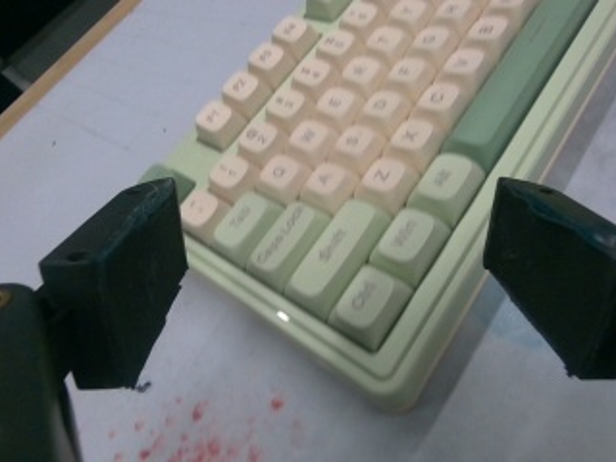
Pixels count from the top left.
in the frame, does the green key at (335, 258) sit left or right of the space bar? left
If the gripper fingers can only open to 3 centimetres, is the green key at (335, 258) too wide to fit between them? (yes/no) no
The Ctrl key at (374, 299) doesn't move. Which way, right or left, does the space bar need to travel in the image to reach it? left
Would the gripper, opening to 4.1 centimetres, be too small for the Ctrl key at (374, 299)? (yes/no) no
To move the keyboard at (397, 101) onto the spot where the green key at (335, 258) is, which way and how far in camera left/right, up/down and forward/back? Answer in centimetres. 2.5 left, 5.8 down, 2.5 back
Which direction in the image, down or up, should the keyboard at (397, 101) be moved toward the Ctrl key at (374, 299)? down
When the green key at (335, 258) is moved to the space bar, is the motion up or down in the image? up
